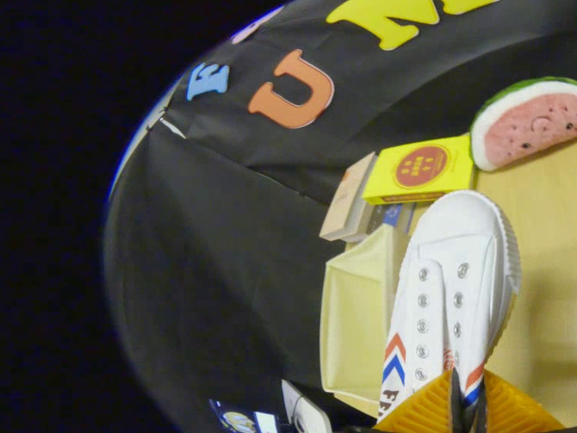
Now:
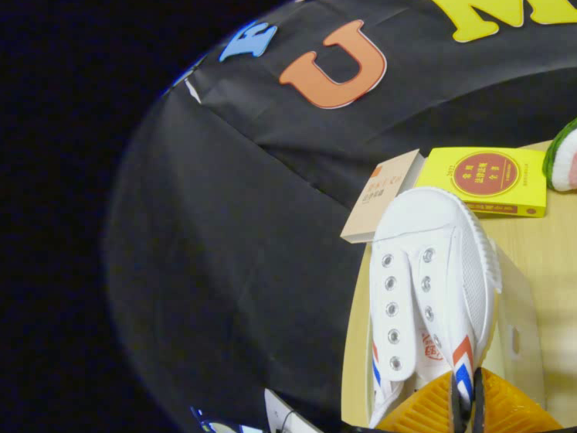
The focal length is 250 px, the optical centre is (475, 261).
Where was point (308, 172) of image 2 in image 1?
[295, 182]
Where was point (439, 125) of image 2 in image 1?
[393, 126]
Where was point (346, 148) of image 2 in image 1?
[321, 158]
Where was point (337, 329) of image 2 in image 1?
hidden
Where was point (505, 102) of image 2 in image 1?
[444, 95]
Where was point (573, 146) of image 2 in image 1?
[482, 127]
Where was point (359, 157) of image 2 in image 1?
[333, 164]
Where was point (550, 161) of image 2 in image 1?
[470, 145]
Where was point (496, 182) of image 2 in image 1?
[428, 172]
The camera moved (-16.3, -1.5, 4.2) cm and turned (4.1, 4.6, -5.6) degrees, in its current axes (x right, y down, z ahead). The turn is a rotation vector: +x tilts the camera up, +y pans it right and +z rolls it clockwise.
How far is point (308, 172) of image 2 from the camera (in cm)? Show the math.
Match in image 1: (295, 182)
Lens distortion: too large to triangulate
Depth ≈ 77.2 cm
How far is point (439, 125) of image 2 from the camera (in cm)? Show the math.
Match in image 1: (393, 126)
Lens distortion: too large to triangulate
Depth ≈ 62.5 cm
